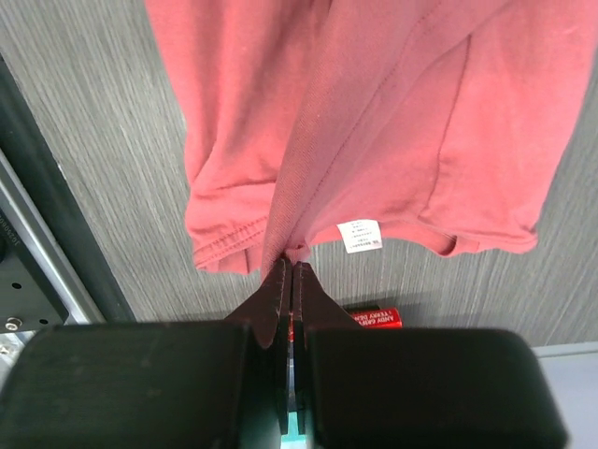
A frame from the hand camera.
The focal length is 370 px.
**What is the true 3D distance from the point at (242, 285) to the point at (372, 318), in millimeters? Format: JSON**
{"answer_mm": 106}

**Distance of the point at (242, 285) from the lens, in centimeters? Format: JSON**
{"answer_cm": 28.9}

